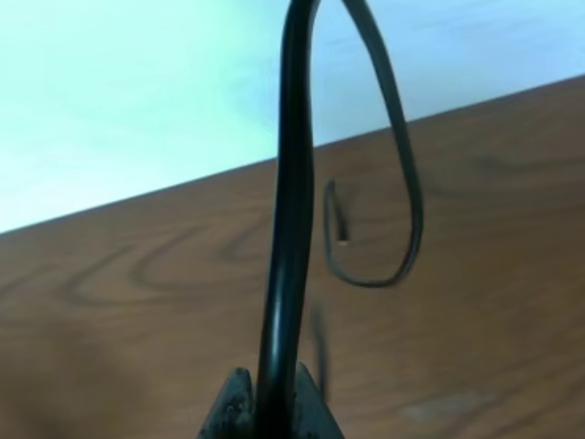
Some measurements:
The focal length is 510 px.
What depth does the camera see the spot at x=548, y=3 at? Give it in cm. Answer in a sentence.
The camera sees the spot at x=548, y=3 at a depth of 49.3 cm.

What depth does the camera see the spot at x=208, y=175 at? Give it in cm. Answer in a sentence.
The camera sees the spot at x=208, y=175 at a depth of 61.6 cm.

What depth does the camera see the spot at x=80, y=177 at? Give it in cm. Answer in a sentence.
The camera sees the spot at x=80, y=177 at a depth of 57.0 cm.

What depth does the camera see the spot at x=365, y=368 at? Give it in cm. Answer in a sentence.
The camera sees the spot at x=365, y=368 at a depth of 50.3 cm.

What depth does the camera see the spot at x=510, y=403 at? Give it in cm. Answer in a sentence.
The camera sees the spot at x=510, y=403 at a depth of 47.1 cm.

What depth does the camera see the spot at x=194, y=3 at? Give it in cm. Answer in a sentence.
The camera sees the spot at x=194, y=3 at a depth of 41.1 cm.

